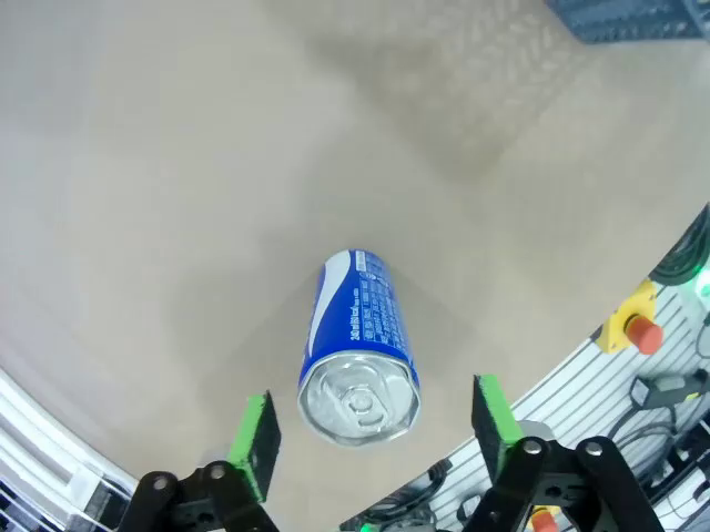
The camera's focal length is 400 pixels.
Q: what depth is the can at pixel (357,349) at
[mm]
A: About 145 mm from the camera.
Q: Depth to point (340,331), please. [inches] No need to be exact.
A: I'd say 6 in.
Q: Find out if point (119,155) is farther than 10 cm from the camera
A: Yes.
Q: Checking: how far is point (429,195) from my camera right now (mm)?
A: That's 261 mm.
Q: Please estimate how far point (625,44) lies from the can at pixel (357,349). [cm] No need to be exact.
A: That's roughly 30 cm.
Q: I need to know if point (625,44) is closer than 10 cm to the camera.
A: No.
